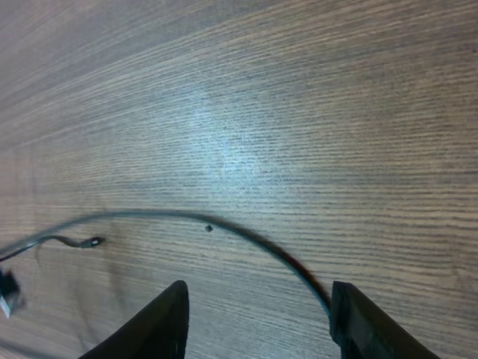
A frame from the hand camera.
(1) Does the plug located at 5,288 lie closer than 20 cm to the tips of the claw?
Solution: No.
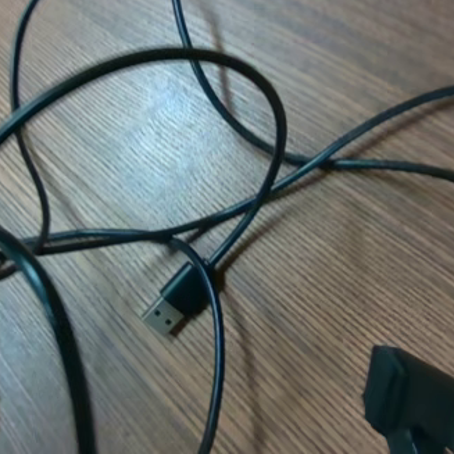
(2) Does the plug located at 182,300 lie closer than 20 cm to the tips of the claw?
Solution: Yes.
